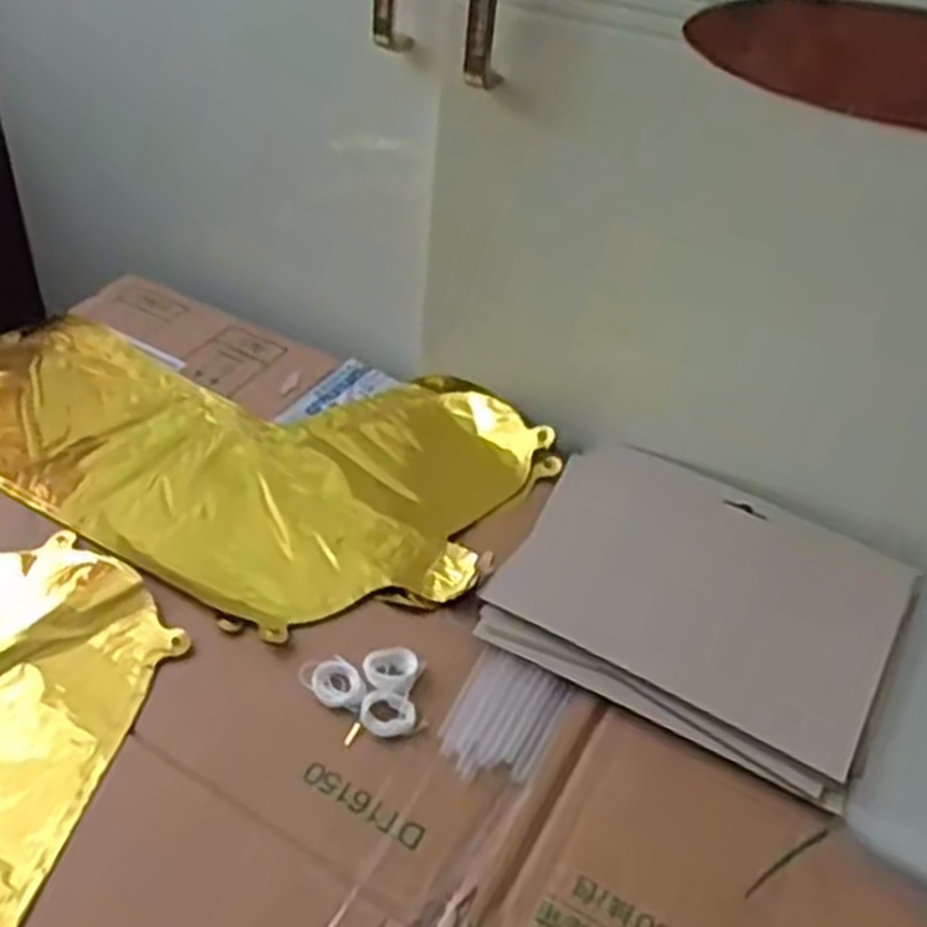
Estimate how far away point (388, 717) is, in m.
0.500
